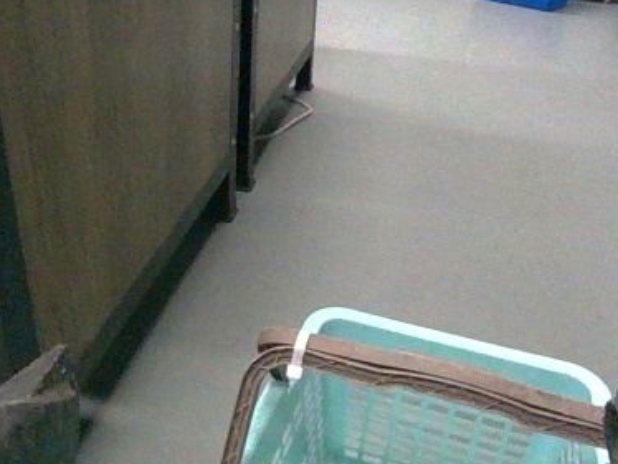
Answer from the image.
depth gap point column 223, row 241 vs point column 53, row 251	53.1 centimetres.
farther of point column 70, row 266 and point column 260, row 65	Point column 260, row 65.
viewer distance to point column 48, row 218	55.5 centimetres.
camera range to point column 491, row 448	62.4 centimetres.
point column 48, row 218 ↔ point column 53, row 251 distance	3.4 centimetres.
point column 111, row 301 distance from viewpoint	71.4 centimetres.
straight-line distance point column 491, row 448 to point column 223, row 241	60.3 centimetres.
